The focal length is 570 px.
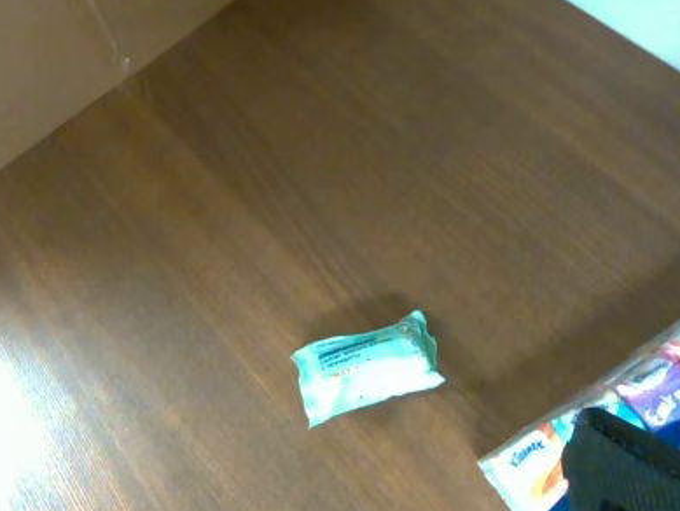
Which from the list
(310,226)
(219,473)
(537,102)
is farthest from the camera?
(537,102)

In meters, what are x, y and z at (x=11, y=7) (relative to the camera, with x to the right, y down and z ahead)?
(-0.293, -0.221, 0.476)

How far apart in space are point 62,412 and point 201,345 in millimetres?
137

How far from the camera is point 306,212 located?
21.88 inches

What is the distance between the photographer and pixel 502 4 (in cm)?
64.7

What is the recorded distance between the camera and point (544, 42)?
0.624 metres

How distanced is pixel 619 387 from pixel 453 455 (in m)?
0.135

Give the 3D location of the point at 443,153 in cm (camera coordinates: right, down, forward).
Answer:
(10.2, -10.2, 57.6)

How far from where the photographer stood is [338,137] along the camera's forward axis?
0.587 meters

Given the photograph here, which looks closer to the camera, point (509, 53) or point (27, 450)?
point (27, 450)

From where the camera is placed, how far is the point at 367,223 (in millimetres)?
550

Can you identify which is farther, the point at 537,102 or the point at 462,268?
the point at 537,102

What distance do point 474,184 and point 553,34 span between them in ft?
0.684

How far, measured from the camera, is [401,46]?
62.9cm

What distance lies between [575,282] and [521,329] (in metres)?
0.067

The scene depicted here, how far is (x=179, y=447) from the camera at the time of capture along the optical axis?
476 millimetres

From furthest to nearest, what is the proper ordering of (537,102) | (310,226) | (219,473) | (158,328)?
1. (537,102)
2. (310,226)
3. (158,328)
4. (219,473)

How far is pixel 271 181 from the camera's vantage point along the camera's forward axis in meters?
0.570

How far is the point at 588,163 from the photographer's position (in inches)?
22.34

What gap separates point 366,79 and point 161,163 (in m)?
0.237

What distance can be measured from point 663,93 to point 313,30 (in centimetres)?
37.1

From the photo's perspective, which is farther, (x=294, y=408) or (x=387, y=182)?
(x=387, y=182)

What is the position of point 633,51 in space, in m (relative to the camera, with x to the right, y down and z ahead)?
(0.307, -0.214, 0.616)
